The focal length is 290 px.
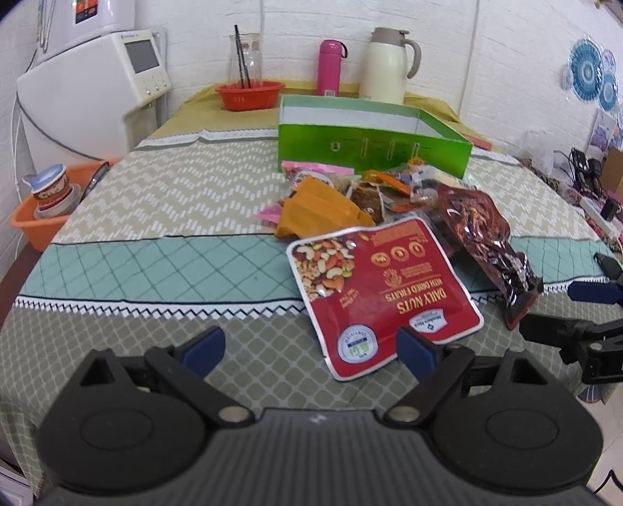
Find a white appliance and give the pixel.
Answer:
(93, 97)

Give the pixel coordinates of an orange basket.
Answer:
[39, 222]

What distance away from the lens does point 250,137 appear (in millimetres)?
480

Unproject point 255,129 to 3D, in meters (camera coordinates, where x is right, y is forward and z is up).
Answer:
(-0.129, 0.522, 0.256)

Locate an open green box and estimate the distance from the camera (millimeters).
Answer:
[370,144], 354 millimeters

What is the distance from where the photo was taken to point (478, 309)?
0.211m

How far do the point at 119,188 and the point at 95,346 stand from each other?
262mm

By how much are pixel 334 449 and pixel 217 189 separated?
335mm

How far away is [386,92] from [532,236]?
0.569 m

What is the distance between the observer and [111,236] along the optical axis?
25.7 cm

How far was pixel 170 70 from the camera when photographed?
651 millimetres

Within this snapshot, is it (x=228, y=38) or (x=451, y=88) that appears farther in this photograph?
(x=451, y=88)

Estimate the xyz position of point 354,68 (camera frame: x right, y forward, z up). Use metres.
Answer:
(0.100, 0.732, 0.573)

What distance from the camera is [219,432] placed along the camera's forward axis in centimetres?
5.1

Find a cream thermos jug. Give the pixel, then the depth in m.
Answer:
(389, 64), 0.634 m

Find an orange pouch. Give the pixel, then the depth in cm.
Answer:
[315,212], 24.8 cm

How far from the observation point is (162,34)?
1.829 feet

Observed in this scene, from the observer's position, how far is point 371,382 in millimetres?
167

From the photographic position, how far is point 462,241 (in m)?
0.244

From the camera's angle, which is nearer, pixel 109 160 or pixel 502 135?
pixel 109 160

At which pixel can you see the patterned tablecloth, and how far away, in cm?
(155, 217), 28.2 cm

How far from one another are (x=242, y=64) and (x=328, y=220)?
0.603 m

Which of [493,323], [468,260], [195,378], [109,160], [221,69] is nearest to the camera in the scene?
[195,378]
